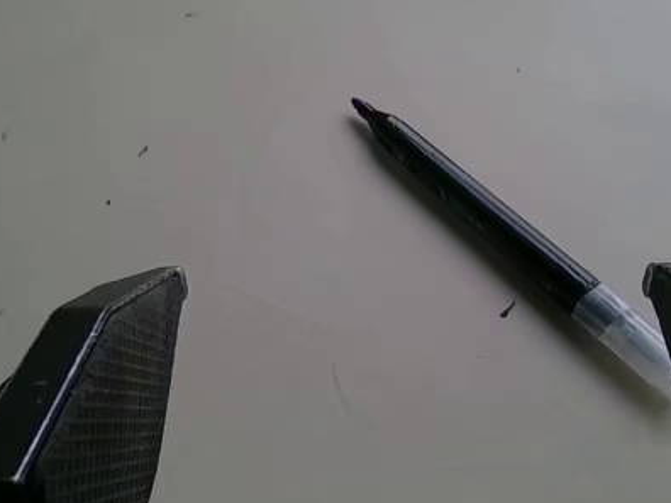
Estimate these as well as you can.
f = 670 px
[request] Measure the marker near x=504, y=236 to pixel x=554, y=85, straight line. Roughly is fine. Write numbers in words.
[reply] seven centimetres
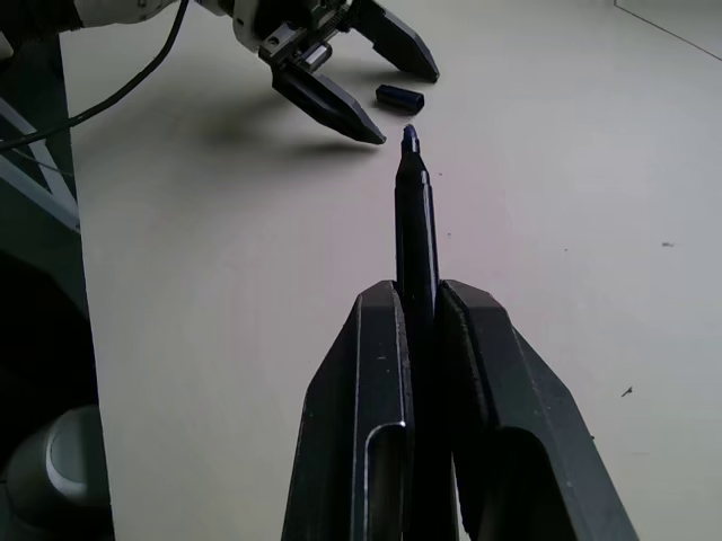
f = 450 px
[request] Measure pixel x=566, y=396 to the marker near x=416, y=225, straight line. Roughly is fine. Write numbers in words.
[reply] five centimetres
